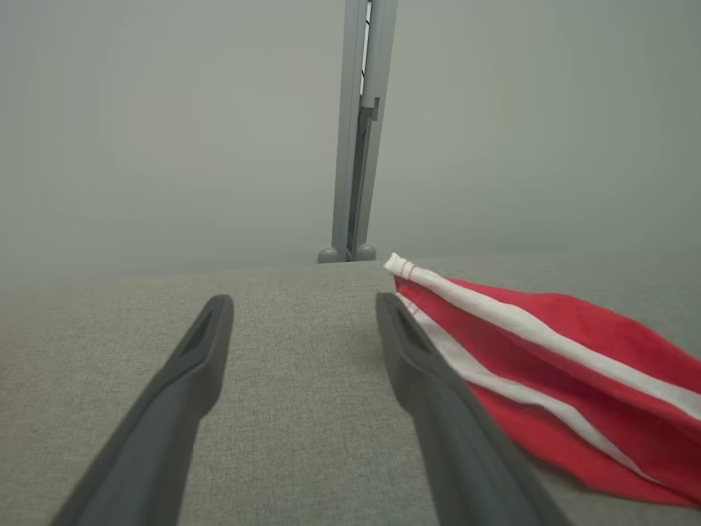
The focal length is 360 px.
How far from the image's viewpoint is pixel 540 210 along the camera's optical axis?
750 mm

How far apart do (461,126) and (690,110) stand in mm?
441

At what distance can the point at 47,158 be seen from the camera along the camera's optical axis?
1.639 ft

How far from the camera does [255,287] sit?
339 millimetres

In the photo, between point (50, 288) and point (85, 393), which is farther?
point (50, 288)

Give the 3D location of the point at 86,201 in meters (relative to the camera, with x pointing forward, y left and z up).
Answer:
(0.545, 0.436, 0.103)

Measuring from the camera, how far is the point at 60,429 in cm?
18.3

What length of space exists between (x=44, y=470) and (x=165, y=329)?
12.4 centimetres

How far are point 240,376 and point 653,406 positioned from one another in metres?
0.23

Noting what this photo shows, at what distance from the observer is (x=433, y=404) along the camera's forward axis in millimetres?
71

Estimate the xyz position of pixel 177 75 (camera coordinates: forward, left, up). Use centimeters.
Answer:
(49.3, 24.7, 27.0)

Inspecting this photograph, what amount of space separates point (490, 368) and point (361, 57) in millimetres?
493

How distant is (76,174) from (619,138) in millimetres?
946

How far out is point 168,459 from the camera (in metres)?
0.06

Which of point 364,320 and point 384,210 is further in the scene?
point 384,210

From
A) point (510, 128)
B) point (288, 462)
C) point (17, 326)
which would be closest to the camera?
point (288, 462)

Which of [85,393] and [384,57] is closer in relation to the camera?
[85,393]

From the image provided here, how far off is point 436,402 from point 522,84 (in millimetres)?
685

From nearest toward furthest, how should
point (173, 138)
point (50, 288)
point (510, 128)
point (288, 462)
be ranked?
1. point (288, 462)
2. point (50, 288)
3. point (173, 138)
4. point (510, 128)

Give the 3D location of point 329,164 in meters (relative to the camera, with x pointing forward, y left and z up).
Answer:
(0.611, 0.036, 0.167)

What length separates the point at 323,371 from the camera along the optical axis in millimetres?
242

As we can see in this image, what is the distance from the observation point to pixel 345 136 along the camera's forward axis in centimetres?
59.5

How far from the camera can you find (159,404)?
63mm
